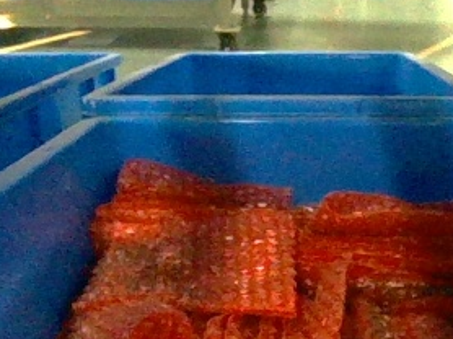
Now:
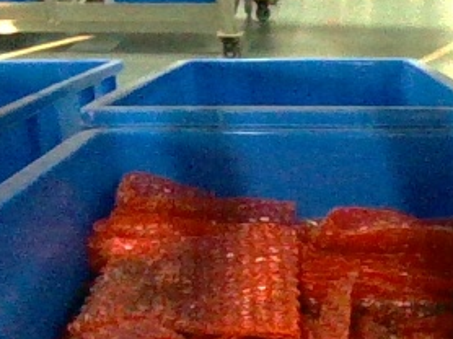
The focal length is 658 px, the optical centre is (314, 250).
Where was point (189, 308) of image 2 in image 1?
[190, 288]
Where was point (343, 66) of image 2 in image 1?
[338, 58]
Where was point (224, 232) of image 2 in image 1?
[222, 216]
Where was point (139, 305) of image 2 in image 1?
[141, 285]
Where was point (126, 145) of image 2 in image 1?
[126, 134]
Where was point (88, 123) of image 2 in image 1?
[90, 112]
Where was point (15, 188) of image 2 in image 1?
[21, 171]
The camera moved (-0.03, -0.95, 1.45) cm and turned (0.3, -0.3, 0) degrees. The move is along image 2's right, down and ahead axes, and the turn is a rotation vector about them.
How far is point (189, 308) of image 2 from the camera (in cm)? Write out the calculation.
In image 1: (190, 288)
Lens distortion: small
Corrected for the turn = (190, 288) rotated by (-0.3, 0.3, 0) degrees = (194, 291)
Shift in y = 291 - 308 = -17 px
Pixels from centre = 291 - 250 = 41 px
Depth = (focal length × move down - pixels from centre × move ahead) / shift = (658 × (-0.95) - 41 × 1.45) / (-17) = (-625.1 - 59.45) / (-17) = -684.55 / (-17) = 40.3 cm
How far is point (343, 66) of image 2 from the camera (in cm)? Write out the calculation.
In image 1: (338, 58)
Lens distortion: small
Corrected for the turn = (338, 58) rotated by (-0.3, 0.3, 0) degrees = (341, 62)
Shift in y = 62 - 66 = -4 px, too small to triangulate
Depth by eye ≈ 96.3 cm
